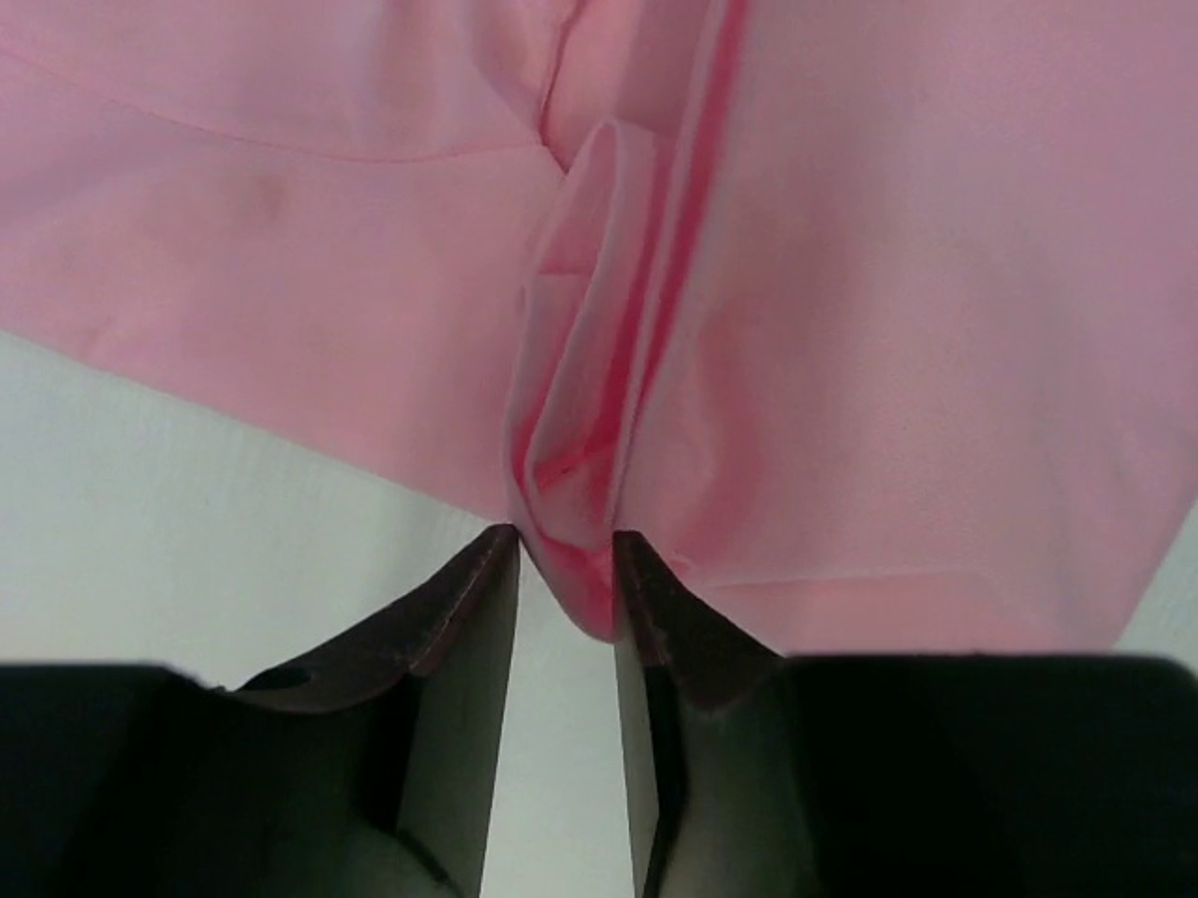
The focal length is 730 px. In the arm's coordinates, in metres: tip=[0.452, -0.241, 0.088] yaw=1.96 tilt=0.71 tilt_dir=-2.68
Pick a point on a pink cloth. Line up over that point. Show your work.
Pink cloth: pixel (805, 290)
Spot straight below the gripper: (578, 505)
Error right in the image: about 0.057 m
Error up in the image: about 0.054 m
Image right, in the arm's axes = (cos(yaw), sin(yaw)) = (cos(1.96), sin(1.96)) = (-0.379, 0.925)
Image up, in the arm's axes = (-sin(yaw), cos(yaw)) = (-0.925, -0.379)
Move = error right * image right + error up * image up = 0.057 * (-0.379, 0.925) + 0.054 * (-0.925, -0.379) = (-0.072, 0.032) m
Target = tip + move = (0.452, -0.241) + (-0.072, 0.032) = (0.380, -0.209) m
Distance to move = sqrt((-0.072)^2 + 0.032^2) = 0.079 m
Lined up to begin with (within 0.02 m)? 0.079 >= 0.02, so no
